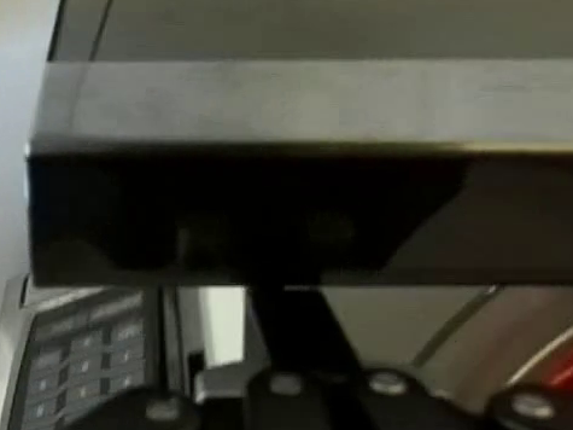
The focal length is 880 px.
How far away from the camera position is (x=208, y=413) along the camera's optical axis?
0.423 feet

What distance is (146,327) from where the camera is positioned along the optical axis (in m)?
0.389

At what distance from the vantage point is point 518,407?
0.127 metres

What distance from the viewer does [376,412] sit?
125mm

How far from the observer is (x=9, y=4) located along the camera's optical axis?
434 millimetres

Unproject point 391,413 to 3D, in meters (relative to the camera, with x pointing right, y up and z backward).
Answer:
(0.014, -0.027, -0.125)

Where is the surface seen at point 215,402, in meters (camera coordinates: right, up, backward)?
(-0.011, -0.028, -0.132)

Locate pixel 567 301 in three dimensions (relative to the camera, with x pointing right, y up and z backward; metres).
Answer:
(0.140, -0.044, -0.482)

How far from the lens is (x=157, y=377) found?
36.1 centimetres

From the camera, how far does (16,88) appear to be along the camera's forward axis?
1.498 ft

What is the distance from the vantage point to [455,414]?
12.8 cm

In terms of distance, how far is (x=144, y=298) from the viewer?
40.8cm
